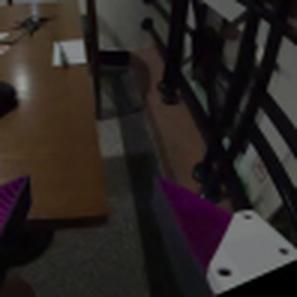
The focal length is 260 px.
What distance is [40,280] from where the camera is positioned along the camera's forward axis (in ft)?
2.836

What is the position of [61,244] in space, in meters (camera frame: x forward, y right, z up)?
(0.988, -0.327, -0.409)

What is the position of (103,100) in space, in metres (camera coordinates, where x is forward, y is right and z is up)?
(1.619, -0.281, 0.300)

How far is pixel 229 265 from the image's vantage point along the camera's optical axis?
8.7 centimetres

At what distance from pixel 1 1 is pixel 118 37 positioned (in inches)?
95.50

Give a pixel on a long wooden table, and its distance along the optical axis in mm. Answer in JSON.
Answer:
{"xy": [40, 127], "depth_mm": 328}

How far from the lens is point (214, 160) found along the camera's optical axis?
100.0 centimetres

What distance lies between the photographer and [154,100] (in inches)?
57.27

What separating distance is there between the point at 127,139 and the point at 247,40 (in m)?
0.907

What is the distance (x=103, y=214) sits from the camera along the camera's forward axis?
26.0 cm

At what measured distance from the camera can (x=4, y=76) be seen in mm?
394

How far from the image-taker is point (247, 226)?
110mm

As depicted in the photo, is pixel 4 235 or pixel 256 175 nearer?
pixel 4 235

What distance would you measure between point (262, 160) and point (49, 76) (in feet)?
1.813

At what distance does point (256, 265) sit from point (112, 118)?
4.824 feet

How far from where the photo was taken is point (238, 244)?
0.322 ft

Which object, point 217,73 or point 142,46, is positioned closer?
point 217,73

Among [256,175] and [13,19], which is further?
[256,175]

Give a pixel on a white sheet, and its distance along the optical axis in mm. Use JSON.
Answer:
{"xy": [67, 52], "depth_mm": 471}
